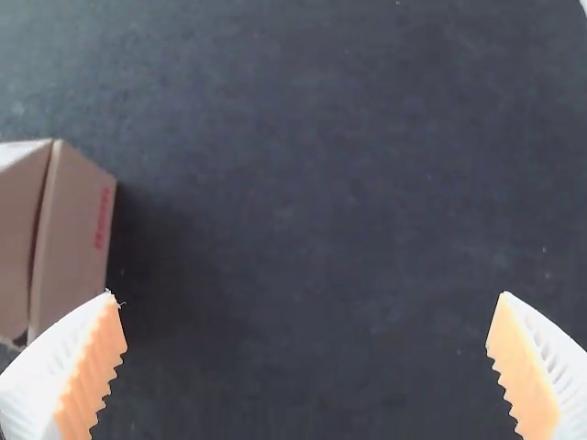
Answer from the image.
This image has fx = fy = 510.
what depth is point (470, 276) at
It's roughly 12.5 inches from the lens.
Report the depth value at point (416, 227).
I'd estimate 12.9 inches.
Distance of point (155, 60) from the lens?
Depth: 14.6 inches.
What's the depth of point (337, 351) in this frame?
Somewhere near 12.3 inches.
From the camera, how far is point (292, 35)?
About 14.5 inches.
